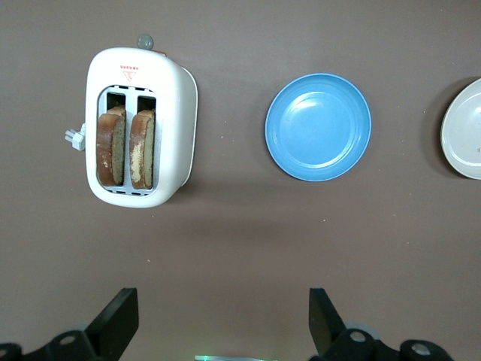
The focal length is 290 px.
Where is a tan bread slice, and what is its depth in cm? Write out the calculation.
Pixel: (144, 122)
Opposite edges: (140, 188), (143, 111)
Size in pixels = √((143 − 140)² + (188 − 111)²) = 77 px
Physical size ≈ 10.2 cm
Depth = focal length × physical size ÷ size in pixels = 290 × 10.2 ÷ 77 = 38.4 cm
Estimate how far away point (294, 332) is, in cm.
66.2
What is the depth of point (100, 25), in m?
0.514
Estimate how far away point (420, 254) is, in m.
0.624
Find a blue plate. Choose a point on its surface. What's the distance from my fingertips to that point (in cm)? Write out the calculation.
Where the fingertips would meet: pixel (224, 293), depth ≈ 16.4 cm
Blue plate: pixel (318, 122), depth ≈ 54.9 cm
Ahead = object depth − fingertip depth = 54.9 − 16.4 = 38.5 cm
Right of the fingertips ≈ 15.2 cm
Down from the fingertips ≈ -17.8 cm
Total distance = √(ahead² + right² + down²) = √(38.5² + 15.2² + (-17.8)²) = 45.1 cm
